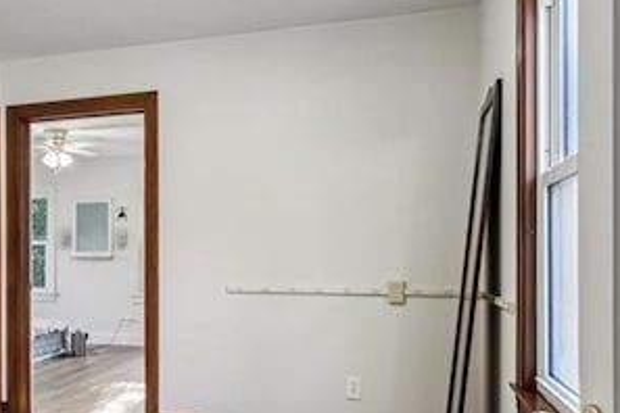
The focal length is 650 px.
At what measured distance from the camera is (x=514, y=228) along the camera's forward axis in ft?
8.61

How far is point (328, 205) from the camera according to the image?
382 cm

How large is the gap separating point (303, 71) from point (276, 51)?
0.21 m

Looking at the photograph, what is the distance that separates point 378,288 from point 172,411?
1444 millimetres

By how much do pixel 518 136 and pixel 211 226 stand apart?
1911mm

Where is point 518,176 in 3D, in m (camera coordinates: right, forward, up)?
(0.72, 2.54, 0.10)

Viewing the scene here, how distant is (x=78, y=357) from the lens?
657cm

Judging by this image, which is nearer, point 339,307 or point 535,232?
point 535,232

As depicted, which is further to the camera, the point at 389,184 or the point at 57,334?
the point at 57,334

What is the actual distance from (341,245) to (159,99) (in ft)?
4.68

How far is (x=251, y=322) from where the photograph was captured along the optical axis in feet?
12.5

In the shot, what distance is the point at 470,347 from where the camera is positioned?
11.0ft

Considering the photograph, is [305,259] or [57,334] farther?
[57,334]

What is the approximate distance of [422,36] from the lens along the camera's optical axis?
12.6ft

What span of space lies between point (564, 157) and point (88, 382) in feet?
14.2

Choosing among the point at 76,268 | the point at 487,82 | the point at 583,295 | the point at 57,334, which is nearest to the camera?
the point at 583,295

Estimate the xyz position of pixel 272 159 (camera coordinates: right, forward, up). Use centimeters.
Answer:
(-24, 388, 27)

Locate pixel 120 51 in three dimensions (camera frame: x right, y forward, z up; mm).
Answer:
(-1213, 4056, 988)

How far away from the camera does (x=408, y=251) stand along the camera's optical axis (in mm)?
3746

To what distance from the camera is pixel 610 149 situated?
783 millimetres

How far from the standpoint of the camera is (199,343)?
12.6ft

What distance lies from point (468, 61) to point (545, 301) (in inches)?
72.3

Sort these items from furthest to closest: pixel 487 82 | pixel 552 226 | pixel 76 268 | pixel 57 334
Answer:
pixel 76 268 > pixel 57 334 > pixel 487 82 > pixel 552 226
